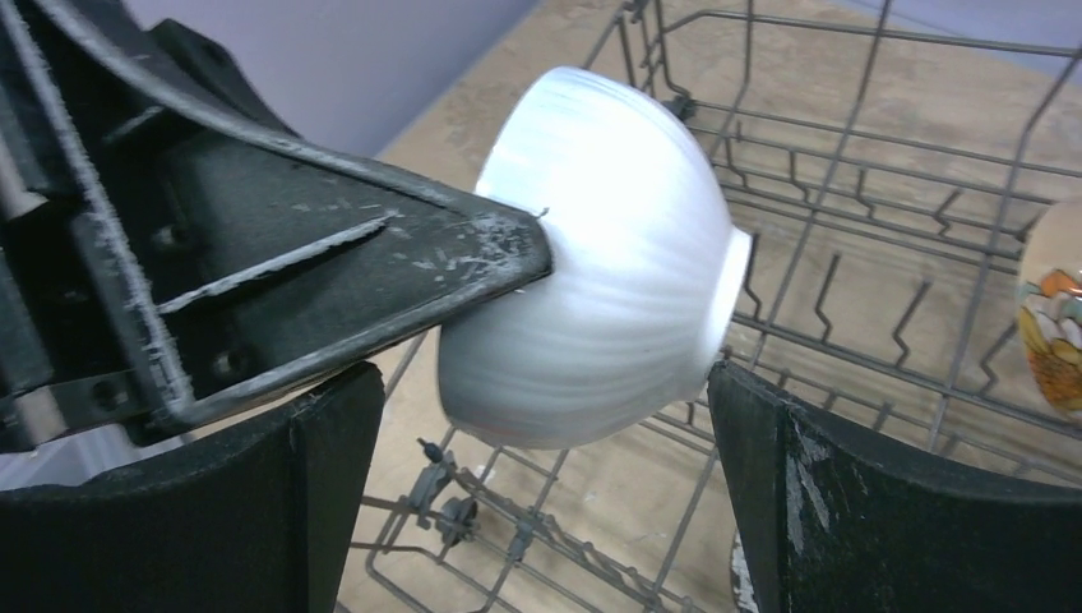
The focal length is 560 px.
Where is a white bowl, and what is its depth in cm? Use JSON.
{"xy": [591, 348], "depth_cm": 12.7}
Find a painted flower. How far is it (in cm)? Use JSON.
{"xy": [1049, 313], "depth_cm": 25.3}
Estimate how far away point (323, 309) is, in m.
0.122
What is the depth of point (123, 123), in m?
0.120
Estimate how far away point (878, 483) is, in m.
0.075
